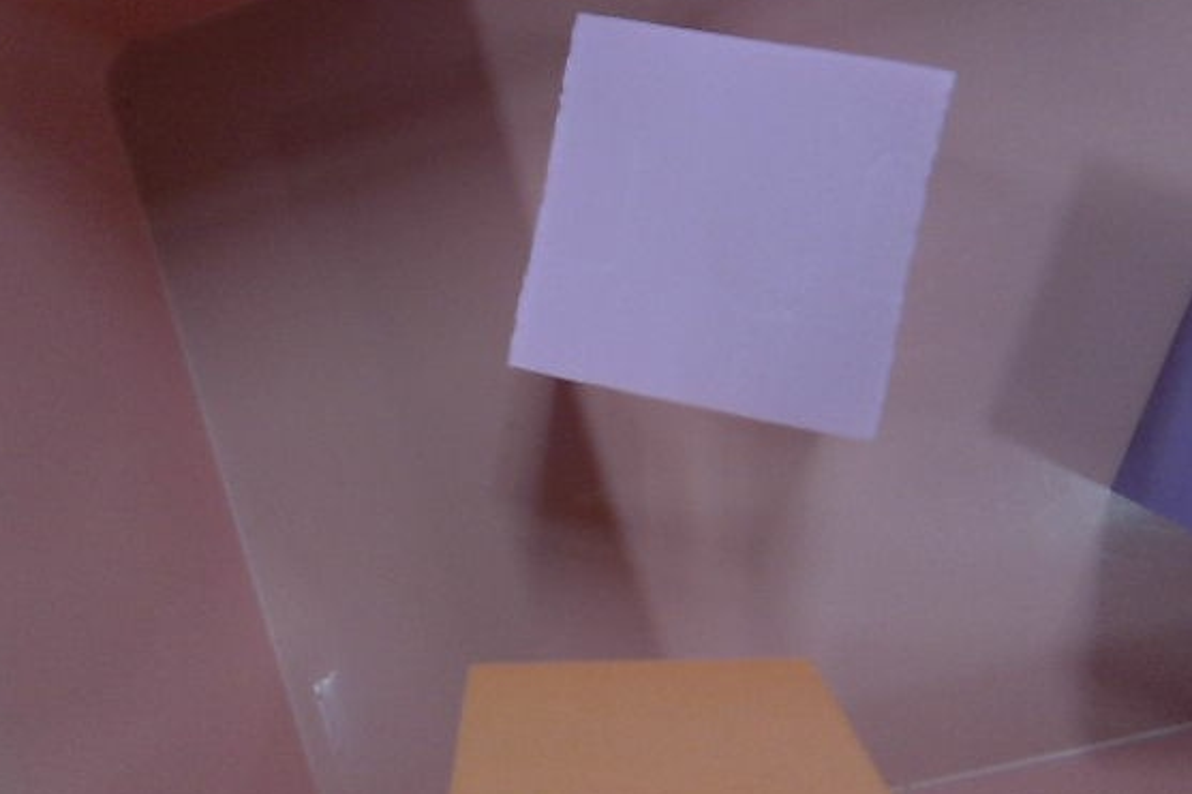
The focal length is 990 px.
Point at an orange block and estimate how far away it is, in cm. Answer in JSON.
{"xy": [589, 760], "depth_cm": 13.4}
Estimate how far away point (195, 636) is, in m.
0.222
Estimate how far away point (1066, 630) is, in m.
0.222
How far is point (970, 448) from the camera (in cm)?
22.3
